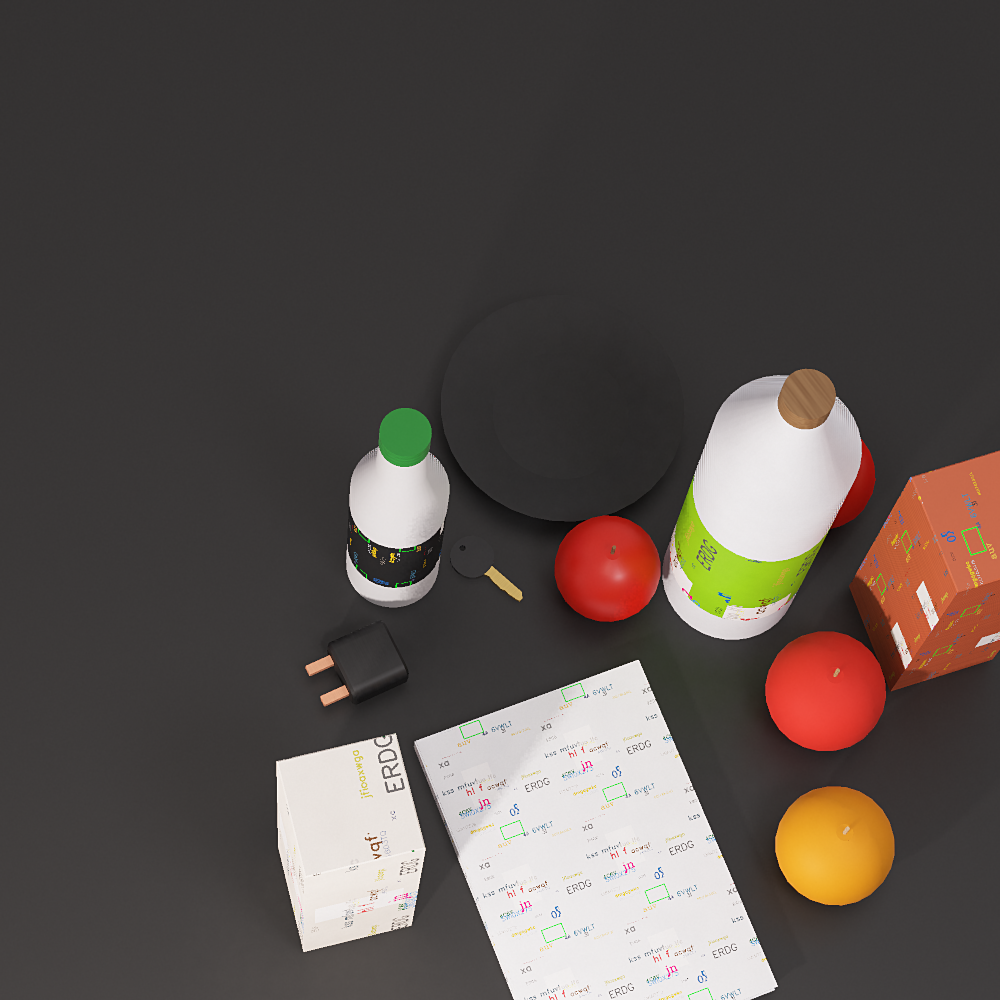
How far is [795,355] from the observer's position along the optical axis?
194.8cm

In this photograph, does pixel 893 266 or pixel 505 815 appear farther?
pixel 893 266

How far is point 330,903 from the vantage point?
167.4 cm

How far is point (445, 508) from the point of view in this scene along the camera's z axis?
1747 mm

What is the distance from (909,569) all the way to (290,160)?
0.52 metres

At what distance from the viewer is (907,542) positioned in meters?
1.75

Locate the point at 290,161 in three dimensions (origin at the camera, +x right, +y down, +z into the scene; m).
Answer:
(-0.142, -0.230, 1.973)

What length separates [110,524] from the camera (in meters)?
1.87

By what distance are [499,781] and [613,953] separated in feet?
0.42

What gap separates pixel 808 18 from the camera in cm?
203.8

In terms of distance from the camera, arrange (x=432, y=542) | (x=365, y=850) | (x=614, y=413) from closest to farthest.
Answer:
(x=365, y=850)
(x=432, y=542)
(x=614, y=413)

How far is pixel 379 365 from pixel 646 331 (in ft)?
0.59

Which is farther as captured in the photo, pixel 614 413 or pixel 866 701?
pixel 614 413

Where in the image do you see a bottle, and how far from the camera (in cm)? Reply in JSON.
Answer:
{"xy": [760, 503], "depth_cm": 165.4}

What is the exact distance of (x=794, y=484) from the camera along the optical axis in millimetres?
1641

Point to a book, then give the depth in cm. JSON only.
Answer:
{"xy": [592, 849], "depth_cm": 180.8}

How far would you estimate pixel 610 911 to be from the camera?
1.79 m

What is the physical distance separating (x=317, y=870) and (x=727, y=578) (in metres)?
0.34

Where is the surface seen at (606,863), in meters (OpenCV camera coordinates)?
(0.066, 0.226, 1.805)
